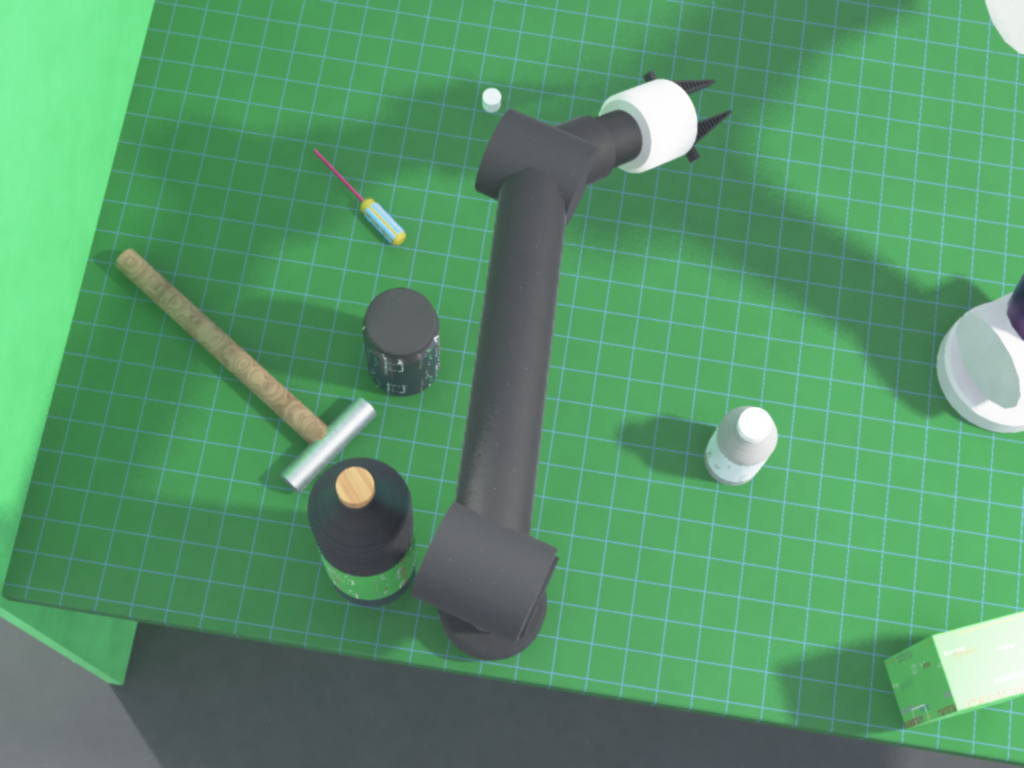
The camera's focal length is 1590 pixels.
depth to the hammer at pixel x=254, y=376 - 1.6m
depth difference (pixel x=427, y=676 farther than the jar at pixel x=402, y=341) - 0.7m
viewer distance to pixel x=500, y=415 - 1.2m
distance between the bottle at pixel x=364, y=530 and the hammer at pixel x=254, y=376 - 0.3m
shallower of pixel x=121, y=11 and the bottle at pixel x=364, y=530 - The bottle at pixel x=364, y=530
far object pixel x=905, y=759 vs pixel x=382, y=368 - Pixel x=905, y=759
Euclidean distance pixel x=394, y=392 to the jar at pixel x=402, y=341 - 0.1m
